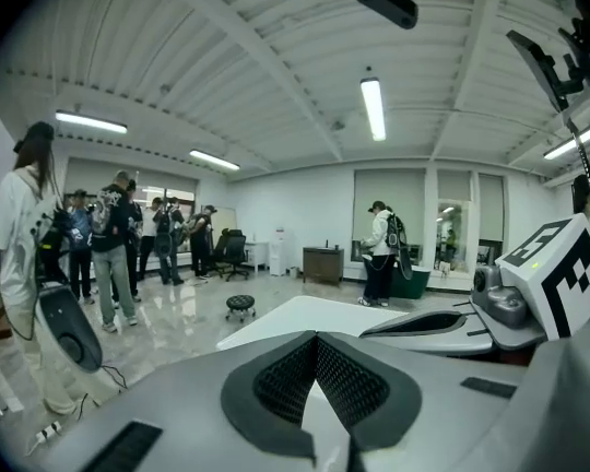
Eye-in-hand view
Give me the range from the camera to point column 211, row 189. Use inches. 183.8in.
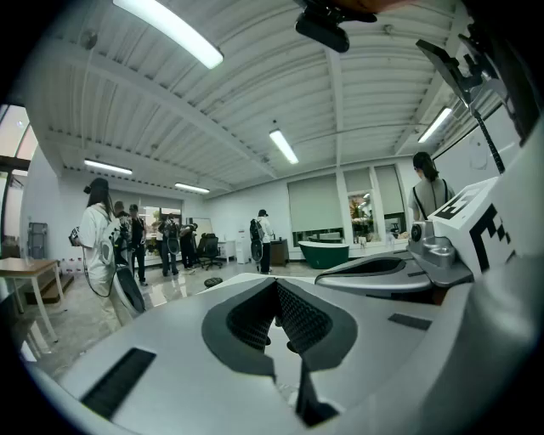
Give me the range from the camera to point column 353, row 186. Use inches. 129.9in.
